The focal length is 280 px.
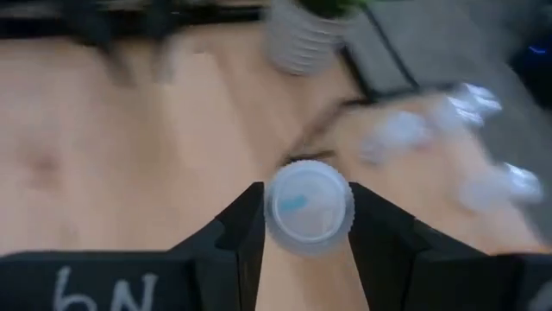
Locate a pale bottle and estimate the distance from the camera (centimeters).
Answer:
(308, 207), 9.6 centimeters

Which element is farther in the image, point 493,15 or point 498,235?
point 493,15

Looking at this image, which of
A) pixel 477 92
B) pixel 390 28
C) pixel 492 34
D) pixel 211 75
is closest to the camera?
pixel 477 92

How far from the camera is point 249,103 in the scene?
0.46 meters

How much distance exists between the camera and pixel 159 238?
1.129ft

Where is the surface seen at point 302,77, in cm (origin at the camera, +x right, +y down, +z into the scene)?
(5.2, -14.5, 51.1)

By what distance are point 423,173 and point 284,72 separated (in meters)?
0.30

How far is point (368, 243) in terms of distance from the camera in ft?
0.26

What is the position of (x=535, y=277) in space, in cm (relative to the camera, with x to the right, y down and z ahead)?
(3.3, 1.5, 3.6)

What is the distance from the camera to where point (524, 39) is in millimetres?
2396

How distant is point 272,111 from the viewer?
18.33 inches

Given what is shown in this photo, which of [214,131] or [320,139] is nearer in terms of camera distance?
[214,131]

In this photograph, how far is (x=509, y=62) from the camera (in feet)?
7.30

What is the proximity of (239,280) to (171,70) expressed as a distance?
1.440 ft

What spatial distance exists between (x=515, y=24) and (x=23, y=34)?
3345 mm

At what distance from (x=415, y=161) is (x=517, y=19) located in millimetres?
3131

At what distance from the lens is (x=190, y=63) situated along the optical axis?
0.46m

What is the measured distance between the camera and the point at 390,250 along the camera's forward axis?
0.07 meters
